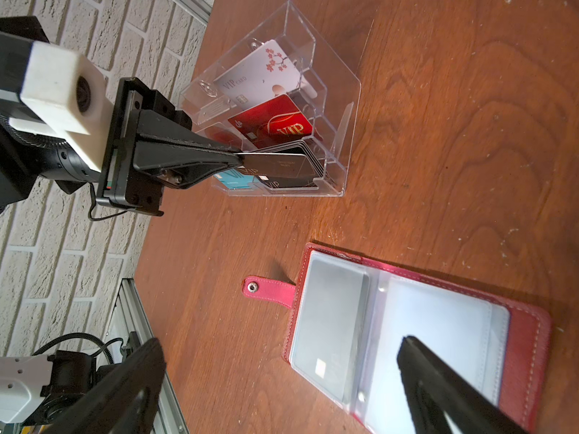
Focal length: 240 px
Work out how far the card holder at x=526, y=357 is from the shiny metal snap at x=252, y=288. 19.4 cm.
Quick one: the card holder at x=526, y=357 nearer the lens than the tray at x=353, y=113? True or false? True.
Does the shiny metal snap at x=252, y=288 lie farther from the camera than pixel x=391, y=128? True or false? True.
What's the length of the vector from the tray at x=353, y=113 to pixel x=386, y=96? 3.1 cm.
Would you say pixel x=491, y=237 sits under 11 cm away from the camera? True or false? False.
